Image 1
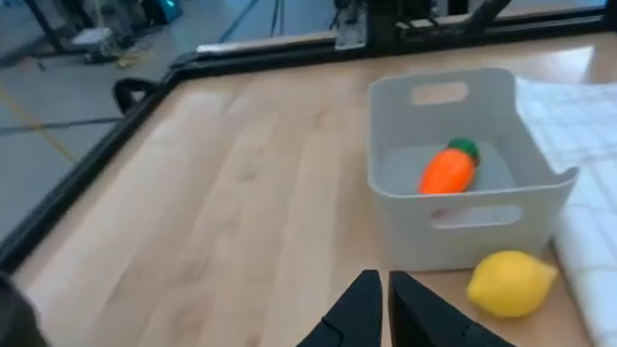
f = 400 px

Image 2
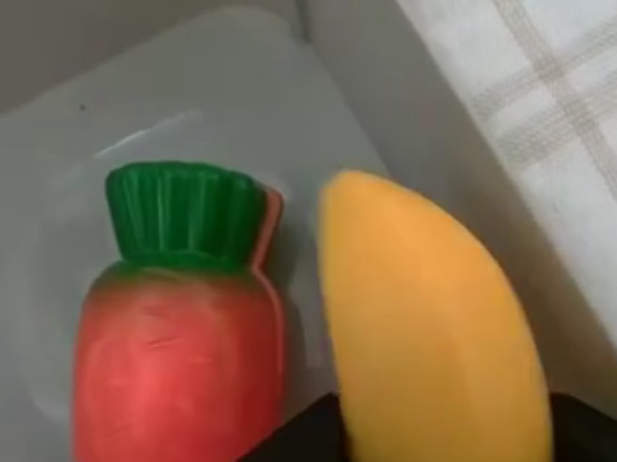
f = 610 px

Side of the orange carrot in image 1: right.
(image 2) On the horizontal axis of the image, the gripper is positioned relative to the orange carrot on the right.
